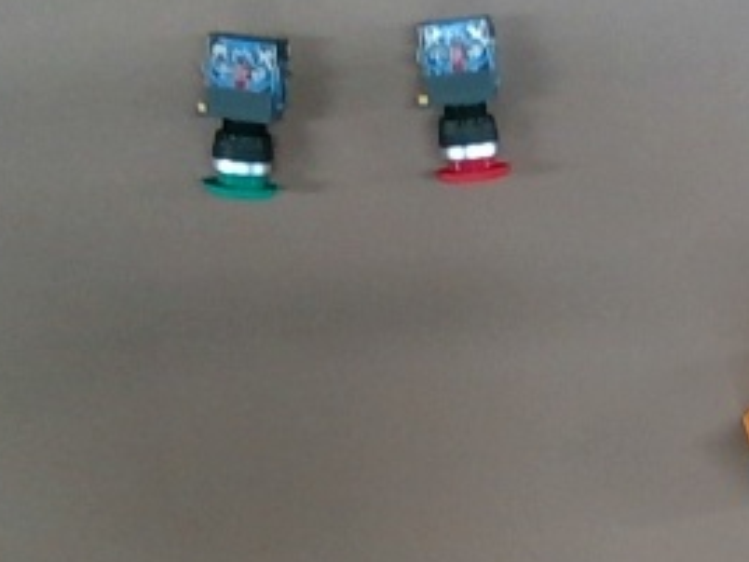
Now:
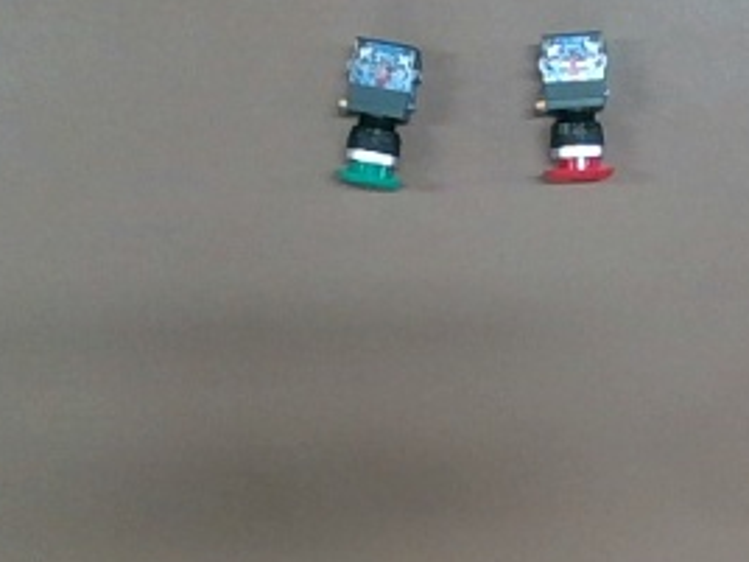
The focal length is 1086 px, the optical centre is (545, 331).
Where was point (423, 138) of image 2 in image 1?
[298, 134]
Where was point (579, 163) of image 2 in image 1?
[472, 162]
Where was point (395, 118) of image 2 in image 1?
[261, 123]
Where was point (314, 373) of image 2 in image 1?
[207, 388]
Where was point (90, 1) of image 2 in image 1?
out of view
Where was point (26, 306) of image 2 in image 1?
out of view
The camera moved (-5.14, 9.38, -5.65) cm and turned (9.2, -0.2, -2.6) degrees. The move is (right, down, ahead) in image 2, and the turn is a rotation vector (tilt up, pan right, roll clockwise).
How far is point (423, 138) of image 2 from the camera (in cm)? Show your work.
In image 1: (298, 134)
Lens distortion: small
Corrected for the turn = (298, 134) rotated by (-9.2, 0.2, 2.6) degrees = (311, 300)
Disparity in y = 300 - 138 = 162 px
Pixels from centre = 300 - 331 = -31 px
Depth = (focal length * move down - pixels from centre * move ahead) / disparity = (1086 * 9.38 - (-31) * (-5.65)) / 162 = (10186.68 - 175.15) / 162 = 10011.53 / 162 = 61.8 cm
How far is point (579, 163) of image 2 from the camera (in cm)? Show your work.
In image 1: (472, 162)
Lens distortion: small
Corrected for the turn = (472, 162) rotated by (-9.2, 0.2, 2.6) degrees = (480, 335)
Disparity in y = 335 - 163 = 172 px
Pixels from centre = 335 - 331 = 4 px
Depth = (focal length * move down - pixels from centre * move ahead) / disparity = (1086 * 9.38 - 4 * (-5.65)) / 172 = (10186.68 - (-22.6)) / 172 = 10209.28 / 172 = 59.4 cm
